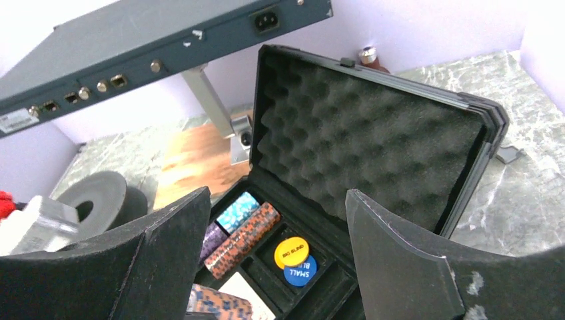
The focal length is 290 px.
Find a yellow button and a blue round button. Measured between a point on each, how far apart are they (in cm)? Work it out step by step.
Yellow button: pixel (293, 249), depth ≈ 43.3 cm
Blue round button: pixel (299, 275), depth ≈ 40.9 cm
Difference across the image ≈ 3.0 cm
Depth difference = 43.3 - 40.9 = 2.4 cm
Straight-line distance = sqrt(difference across the image^2 + depth difference^2) = sqrt(3.0^2 + 2.4^2) = 3.8 cm
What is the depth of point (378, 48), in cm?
62.2
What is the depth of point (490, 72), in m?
0.57
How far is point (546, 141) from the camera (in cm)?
44.7
